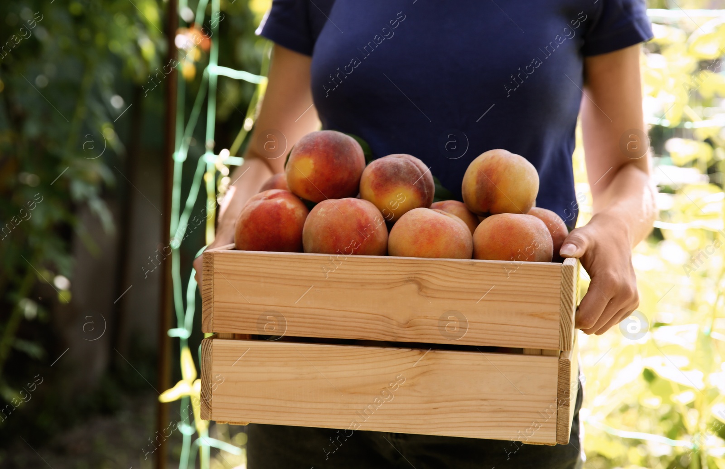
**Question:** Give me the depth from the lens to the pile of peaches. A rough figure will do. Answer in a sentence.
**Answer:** The camera depth at the pile of peaches is 852 millimetres.

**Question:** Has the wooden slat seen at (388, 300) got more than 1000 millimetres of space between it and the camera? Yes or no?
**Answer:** No.

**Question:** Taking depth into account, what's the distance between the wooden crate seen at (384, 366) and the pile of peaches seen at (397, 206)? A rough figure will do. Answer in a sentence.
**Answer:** The real-world distance between the wooden crate seen at (384, 366) and the pile of peaches seen at (397, 206) is approximately 163 millimetres.

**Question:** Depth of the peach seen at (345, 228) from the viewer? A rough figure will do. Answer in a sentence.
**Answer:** As far as I can tell, the peach seen at (345, 228) is 803 millimetres from the camera.

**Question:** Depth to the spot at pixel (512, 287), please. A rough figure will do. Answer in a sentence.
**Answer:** The camera is separated from the spot at pixel (512, 287) by 745 millimetres.

